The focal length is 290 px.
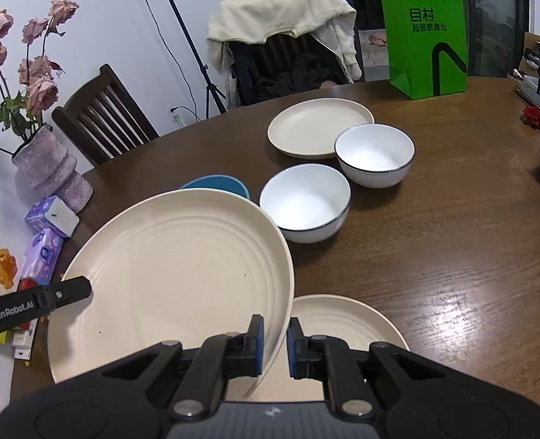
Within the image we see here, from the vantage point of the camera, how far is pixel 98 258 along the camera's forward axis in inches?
8.05

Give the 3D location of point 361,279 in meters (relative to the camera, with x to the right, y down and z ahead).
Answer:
(0.111, 0.071, 0.331)

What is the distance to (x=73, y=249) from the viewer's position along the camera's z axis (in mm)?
553

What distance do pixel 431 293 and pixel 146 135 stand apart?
1264 millimetres

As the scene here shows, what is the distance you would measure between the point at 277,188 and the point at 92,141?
79.7cm

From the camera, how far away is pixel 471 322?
0.254m

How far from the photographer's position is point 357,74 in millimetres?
1335

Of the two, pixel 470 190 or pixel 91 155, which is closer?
pixel 470 190

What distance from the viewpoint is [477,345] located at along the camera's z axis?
235mm

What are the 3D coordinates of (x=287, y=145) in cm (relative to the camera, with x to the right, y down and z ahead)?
(3.3, -13.9, 52.6)

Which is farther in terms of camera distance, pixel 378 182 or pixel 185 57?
pixel 185 57

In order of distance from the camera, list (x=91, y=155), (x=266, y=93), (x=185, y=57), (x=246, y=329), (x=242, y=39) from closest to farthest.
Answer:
1. (x=246, y=329)
2. (x=91, y=155)
3. (x=242, y=39)
4. (x=266, y=93)
5. (x=185, y=57)

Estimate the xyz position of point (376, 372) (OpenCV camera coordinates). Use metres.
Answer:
(0.033, 0.045, 0.073)

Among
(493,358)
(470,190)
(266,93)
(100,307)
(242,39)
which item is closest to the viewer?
(100,307)

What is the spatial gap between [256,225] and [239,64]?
127.3 cm

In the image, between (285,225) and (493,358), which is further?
(285,225)

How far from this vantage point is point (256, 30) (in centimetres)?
110.6

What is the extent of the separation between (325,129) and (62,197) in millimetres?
646

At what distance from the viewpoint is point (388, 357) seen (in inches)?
2.91

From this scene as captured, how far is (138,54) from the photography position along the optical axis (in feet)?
4.204

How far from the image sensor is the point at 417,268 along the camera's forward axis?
12.51 inches

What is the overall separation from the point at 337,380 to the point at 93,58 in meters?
1.366

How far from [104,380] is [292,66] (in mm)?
1462
